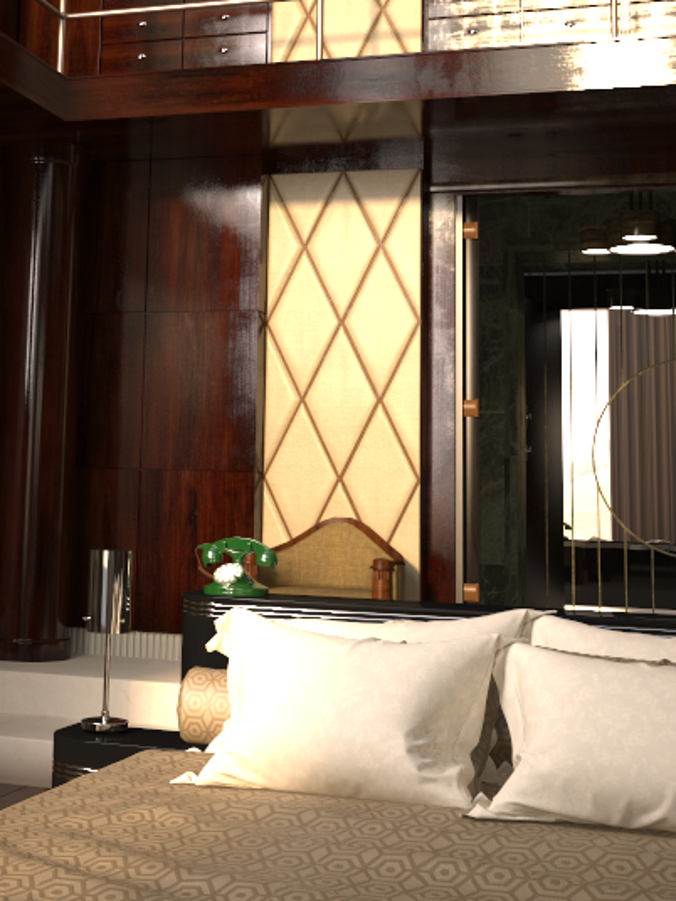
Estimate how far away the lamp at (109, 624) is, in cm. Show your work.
Edges: (108, 549), (104, 734)
Real size ~ 41.2 cm
Size in pixels = sqrt((108 - 104)**2 + (734 - 549)**2) = 185 px
Focal length ~ 1490 px
Depth = focal length * real size / size in pixels = 1490 * 41.2 / 185 = 331.8 cm
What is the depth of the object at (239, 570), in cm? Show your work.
Edges: (197, 564), (276, 564)
Real size ~ 18.5 cm
Size in pixels = 276 - 197 = 79 px
Depth = focal length * real size / size in pixels = 1490 * 18.5 / 79 = 348.9 cm
